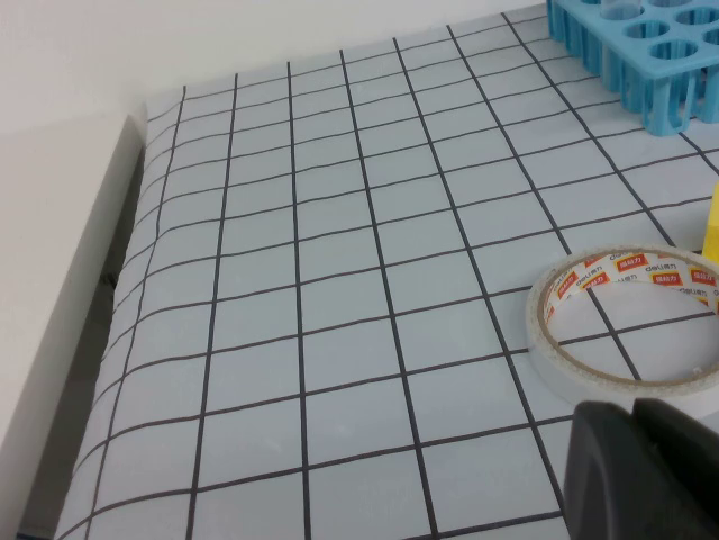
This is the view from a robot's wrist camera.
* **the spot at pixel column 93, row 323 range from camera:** 52.4 centimeters.
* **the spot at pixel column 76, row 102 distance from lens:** 70.5 centimeters.
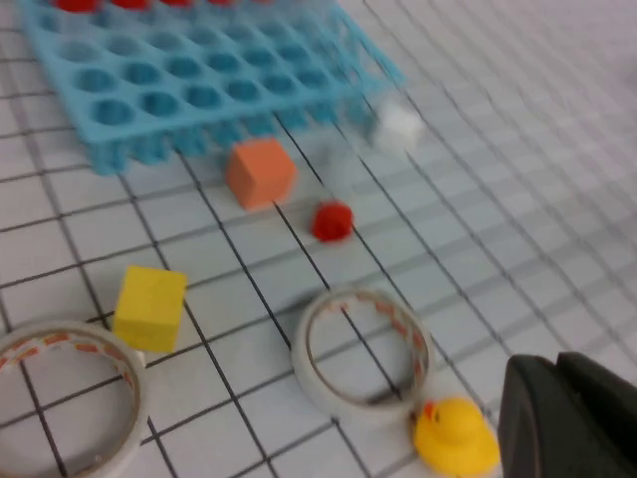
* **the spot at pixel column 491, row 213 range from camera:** 53.6 centimeters.
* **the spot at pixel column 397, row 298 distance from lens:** 44.4 centimeters.
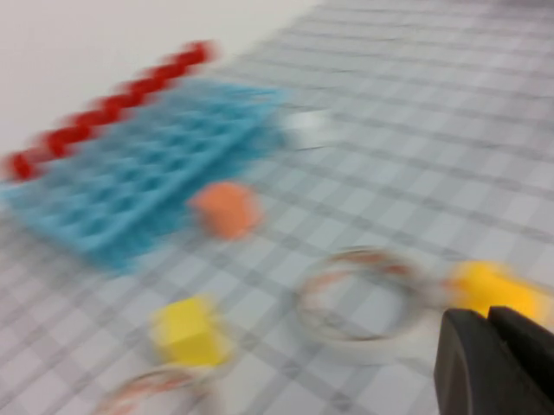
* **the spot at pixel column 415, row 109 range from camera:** 59.2 centimeters.
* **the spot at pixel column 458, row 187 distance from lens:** 46.3 centimeters.
